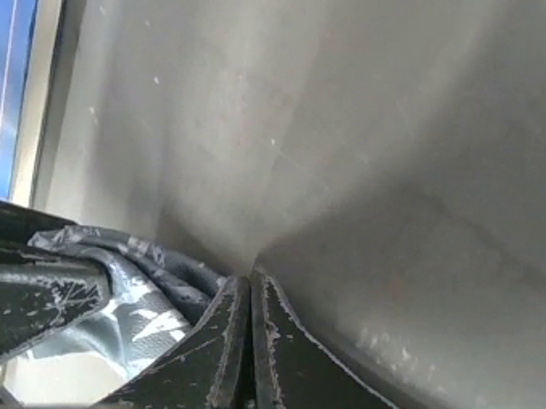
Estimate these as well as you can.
which farther point x=82, y=144 vs point x=469, y=28 ... point x=82, y=144
point x=132, y=36 range from camera (inches) ... 5.8
point x=437, y=107 z-depth (inches) ... 4.4
